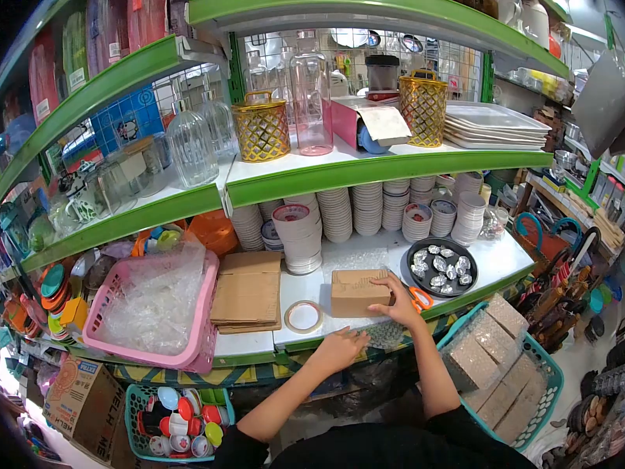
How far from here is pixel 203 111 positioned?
38.0 centimetres

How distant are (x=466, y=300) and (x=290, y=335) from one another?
47.6cm

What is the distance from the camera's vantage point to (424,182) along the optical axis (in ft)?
2.13

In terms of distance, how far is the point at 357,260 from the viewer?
2.120 feet

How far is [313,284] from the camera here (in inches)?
25.15

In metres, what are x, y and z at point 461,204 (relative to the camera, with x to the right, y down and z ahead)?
(0.446, -0.091, 0.617)

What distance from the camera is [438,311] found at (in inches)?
20.97

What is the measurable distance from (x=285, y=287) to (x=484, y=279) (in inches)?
22.39

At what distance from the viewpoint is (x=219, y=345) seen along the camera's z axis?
515mm

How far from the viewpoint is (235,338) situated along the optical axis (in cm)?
53.0

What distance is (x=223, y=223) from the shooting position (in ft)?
2.56

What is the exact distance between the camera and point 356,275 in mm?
540

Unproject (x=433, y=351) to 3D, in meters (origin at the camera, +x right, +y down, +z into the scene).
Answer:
(0.244, 0.242, 0.402)

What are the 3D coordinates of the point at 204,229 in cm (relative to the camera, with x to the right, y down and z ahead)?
(-36.5, -1.6, 75.0)

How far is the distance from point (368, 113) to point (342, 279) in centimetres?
35.7
